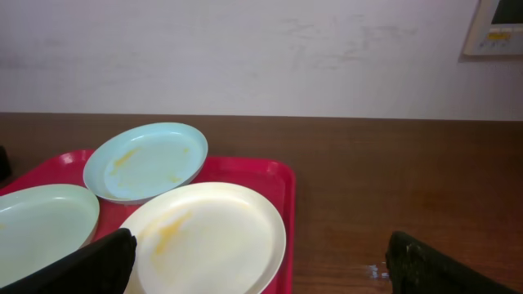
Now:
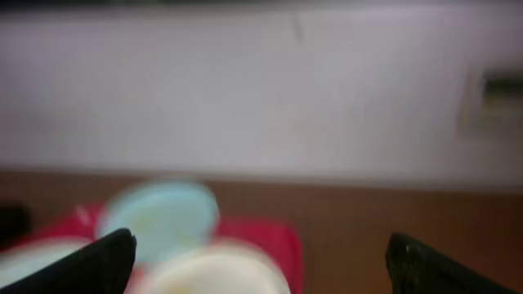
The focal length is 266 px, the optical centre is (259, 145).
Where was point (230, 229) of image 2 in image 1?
[222, 167]
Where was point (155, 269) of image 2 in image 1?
[146, 205]
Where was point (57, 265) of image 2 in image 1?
on the gripper
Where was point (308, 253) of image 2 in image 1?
[302, 186]
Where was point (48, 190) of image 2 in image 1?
[31, 138]
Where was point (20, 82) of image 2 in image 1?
out of view
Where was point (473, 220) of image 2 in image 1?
[468, 150]
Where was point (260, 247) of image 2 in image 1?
[253, 183]
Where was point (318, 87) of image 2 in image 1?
[312, 15]
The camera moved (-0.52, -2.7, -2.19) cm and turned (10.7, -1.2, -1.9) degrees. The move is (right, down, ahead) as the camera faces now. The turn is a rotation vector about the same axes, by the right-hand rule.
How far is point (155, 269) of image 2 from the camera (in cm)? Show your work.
In image 1: (146, 205)
Lens distortion: small
Without the rotation = (146, 205) rotated by (-10.7, 1.2, 1.9) degrees = (143, 255)
Shift in y = 255 - 269 = -14 px
Pixels from centre = 255 - 145 = 110 px
Depth = (focal length * move down - pixels from centre * move ahead) / shift = (266 * (-2.7) - 110 * (-2.19)) / (-14) = (-718.2 - (-240.9)) / (-14) = -477.3 / (-14) = 34.1 cm
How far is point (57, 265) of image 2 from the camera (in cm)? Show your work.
In image 1: it moves with the camera, so can't triangulate
Estimated depth ~ 6.6 cm
